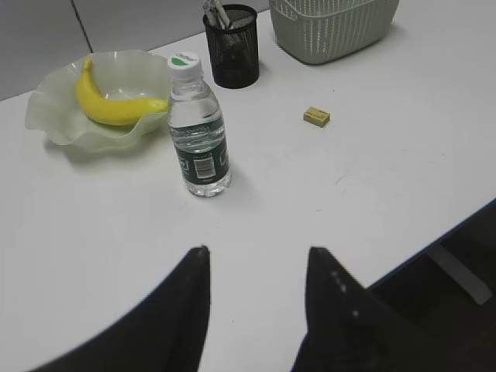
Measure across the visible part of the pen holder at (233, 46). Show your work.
Real size ≈ 7.3 cm
Edge pixels: (209, 47), (257, 45)
Size in pixels = √((257 - 209)² + (47 - 45)²) = 48 px
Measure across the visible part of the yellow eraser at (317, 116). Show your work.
Real size ≈ 3.4 cm
Edge pixels: (305, 112), (328, 121)
Size in pixels = √((328 - 305)² + (121 - 112)²) = 25 px
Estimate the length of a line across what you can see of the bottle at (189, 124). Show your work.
Real size ≈ 5.4 cm
Edge pixels: (169, 128), (222, 119)
Size in pixels = √((222 - 169)² + (128 - 119)²) = 54 px
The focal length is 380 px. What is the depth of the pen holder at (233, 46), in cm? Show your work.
Distance from the camera = focal length · real size / size in pixels = 380 · 7.3 / 48 = 57.8 cm
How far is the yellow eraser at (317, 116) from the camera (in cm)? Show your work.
Distance from the camera = focal length · real size / size in pixels = 380 · 3.4 / 25 = 51.7 cm
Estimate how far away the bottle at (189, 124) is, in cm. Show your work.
Distance from the camera = focal length · real size / size in pixels = 380 · 5.4 / 54 = 38.0 cm
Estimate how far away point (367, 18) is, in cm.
59.3
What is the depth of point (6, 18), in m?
0.554
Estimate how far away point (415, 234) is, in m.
0.401
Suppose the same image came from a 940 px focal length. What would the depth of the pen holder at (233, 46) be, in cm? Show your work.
Distance from the camera = focal length · real size / size in pixels = 940 · 7.3 / 48 = 143.0 cm
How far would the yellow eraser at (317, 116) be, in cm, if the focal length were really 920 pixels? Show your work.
Distance from the camera = focal length · real size / size in pixels = 920 · 3.4 / 25 = 125.1 cm
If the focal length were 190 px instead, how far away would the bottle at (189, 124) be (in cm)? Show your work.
Distance from the camera = focal length · real size / size in pixels = 190 · 5.4 / 54 = 19.0 cm
